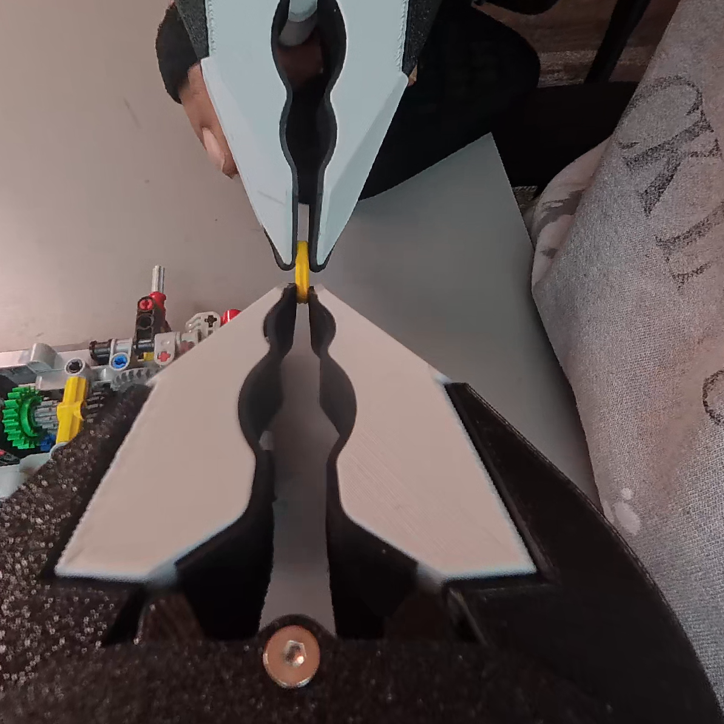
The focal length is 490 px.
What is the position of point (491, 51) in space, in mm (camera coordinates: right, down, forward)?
(70, -177, 279)

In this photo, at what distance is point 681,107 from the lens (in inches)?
7.02

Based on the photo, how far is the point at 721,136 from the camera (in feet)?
0.534

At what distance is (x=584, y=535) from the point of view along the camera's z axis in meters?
0.074

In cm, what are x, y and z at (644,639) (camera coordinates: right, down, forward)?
(3.2, 3.2, 6.3)

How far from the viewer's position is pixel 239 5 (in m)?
0.135

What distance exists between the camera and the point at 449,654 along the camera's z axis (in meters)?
0.054

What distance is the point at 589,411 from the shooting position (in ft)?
0.589

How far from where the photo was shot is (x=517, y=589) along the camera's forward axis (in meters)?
0.067

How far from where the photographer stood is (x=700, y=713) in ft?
0.187

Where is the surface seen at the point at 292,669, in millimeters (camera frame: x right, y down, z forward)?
(-8, 33, 53)

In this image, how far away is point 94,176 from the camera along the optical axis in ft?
0.808
